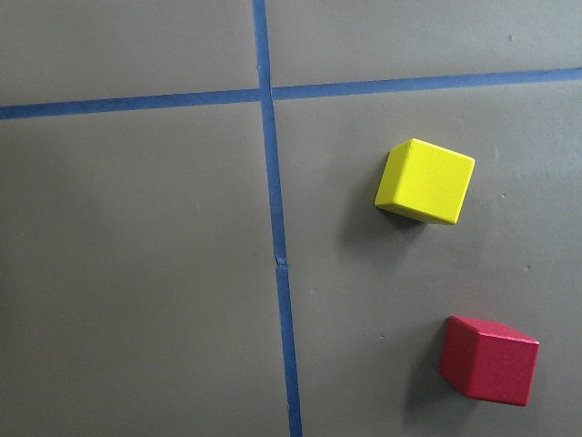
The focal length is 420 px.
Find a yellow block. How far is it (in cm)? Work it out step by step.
Position in the image: (427, 177)
Edge pixels: (384, 169), (465, 194)
Size in pixels = √((465 - 384)² + (194 - 169)²) = 85 px
True size ≈ 6.7 cm
Depth = focal length · true size / size in pixels = 420 · 6.7 / 85 = 33.1 cm
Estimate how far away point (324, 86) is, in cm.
36.3
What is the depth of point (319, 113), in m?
0.362
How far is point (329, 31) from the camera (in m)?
0.365
